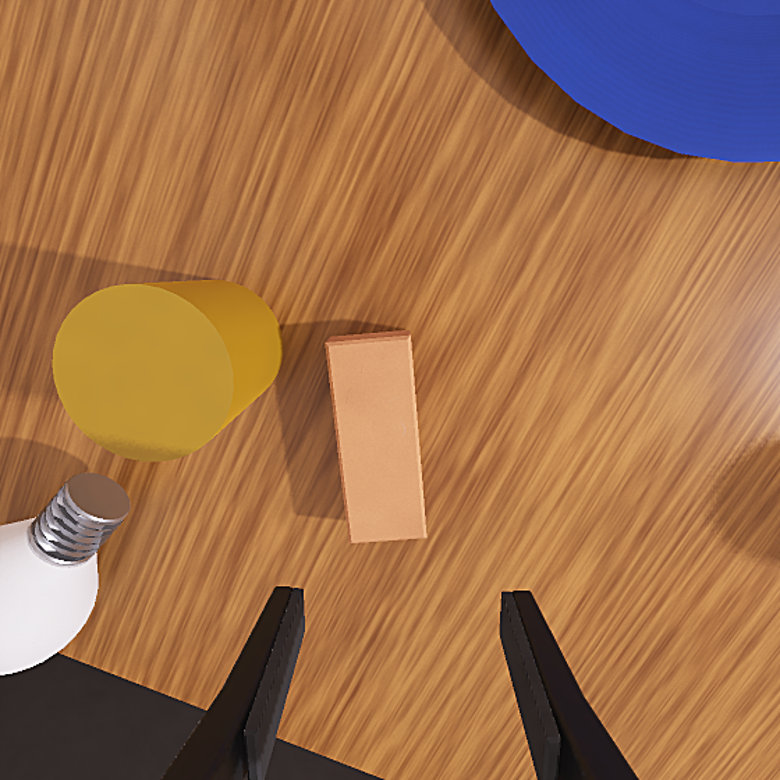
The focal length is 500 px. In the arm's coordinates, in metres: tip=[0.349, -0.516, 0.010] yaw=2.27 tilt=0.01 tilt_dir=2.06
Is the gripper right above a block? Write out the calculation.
Block: pixel (378, 435)
Where the gripper would land: (400, 457)
Offset right in the picture ≈ -0.008 m
Offset up in the picture ≈ 0.009 m
Picture right, in the arm's axes = (cos(yaw), sin(yaw)) = (cos(2.27), sin(2.27)) = (-0.644, 0.765)
Picture up, in the arm's axes = (-sin(yaw), cos(yaw)) = (-0.765, -0.644)
Move = offset right * picture right + offset up * picture up = -0.008 * (-0.644, 0.765) + 0.009 * (-0.765, -0.644) = (-0.002, -0.012) m
Goal = tip + move = (0.349, -0.516) + (-0.002, -0.012) = (0.347, -0.528) m
Length of the move = sqrt((-0.002)^2 + (-0.012)^2) = 0.012 m
Lined up (within 0.02 m)? 0.012 < 0.02, so yes
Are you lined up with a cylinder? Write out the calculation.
Cylinder: pixel (165, 364)
Where the gripper would land: (400, 457)
Offset right in the picture ≈ -0.068 m
Offset up in the picture ≈ 0.045 m
Picture right, in the arm's axes = (cos(yaw), sin(yaw)) = (cos(2.27), sin(2.27)) = (-0.644, 0.765)
Picture up, in the arm's axes = (-sin(yaw), cos(yaw)) = (-0.765, -0.644)
Move = offset right * picture right + offset up * picture up = -0.068 * (-0.644, 0.765) + 0.045 * (-0.765, -0.644) = (0.009, -0.081) m
Goal = tip + move = (0.349, -0.516) + (0.009, -0.081) = (0.358, -0.597) m
Length of the move = sqrt(0.009^2 + (-0.081)^2) = 0.081 m
Lined up (within 0.02 m)? 0.081 >= 0.02, so no
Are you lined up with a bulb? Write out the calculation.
Bulb: pixel (55, 568)
Where the gripper would land: (400, 457)
Offset right in the picture ≈ -0.128 m
Offset up in the picture ≈ -0.037 m
Picture right, in the arm's axes = (cos(yaw), sin(yaw)) = (cos(2.27), sin(2.27)) = (-0.644, 0.765)
Picture up, in the arm's axes = (-sin(yaw), cos(yaw)) = (-0.765, -0.644)
Move = offset right * picture right + offset up * picture up = -0.128 * (-0.644, 0.765) + (-0.037) * (-0.765, -0.644) = (0.111, -0.074) m
Goal = tip + move = (0.349, -0.516) + (0.111, -0.074) = (0.460, -0.590) m
Length of the move = sqrt(0.111^2 + (-0.074)^2) = 0.133 m
Lined up (within 0.02 m)? 0.133 >= 0.02, so no
